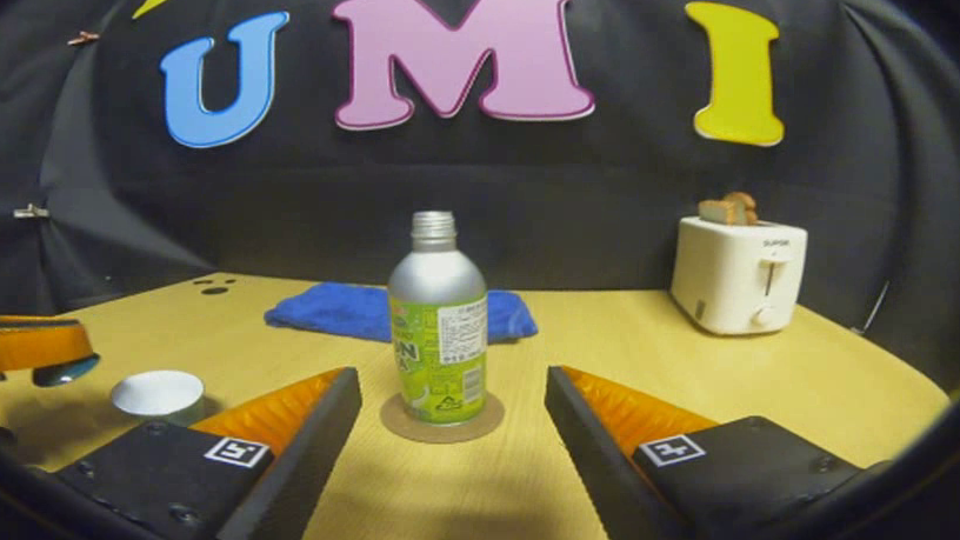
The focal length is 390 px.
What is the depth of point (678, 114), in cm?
47.1
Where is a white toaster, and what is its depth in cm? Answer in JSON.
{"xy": [740, 262], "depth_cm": 34.4}
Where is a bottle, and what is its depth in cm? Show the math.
Position in the image: (437, 286)
Edge pixels: (390, 319), (487, 316)
Apparent span = √((487 - 390)² + (319 - 316)²) = 97 px
Actual span ≈ 6.3 cm
Depth = focal length · actual span / apparent span = 390 · 6.3 / 97 = 25.3 cm
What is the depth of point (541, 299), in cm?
58.6
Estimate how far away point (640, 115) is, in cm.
48.9
